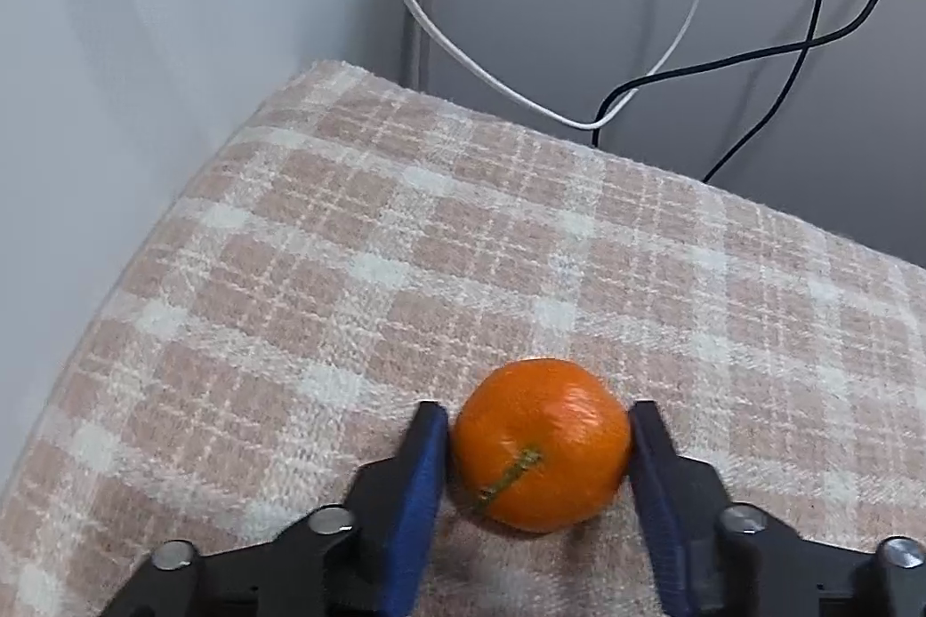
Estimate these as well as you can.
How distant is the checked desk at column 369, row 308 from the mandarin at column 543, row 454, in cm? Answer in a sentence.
The distance of the mandarin from the checked desk is about 6.7 cm.
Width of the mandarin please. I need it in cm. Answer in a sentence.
The breadth of the mandarin is about 3.6 cm.
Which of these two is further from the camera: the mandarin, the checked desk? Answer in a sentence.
For the mandarin versus the checked desk, the deeper object is the checked desk.
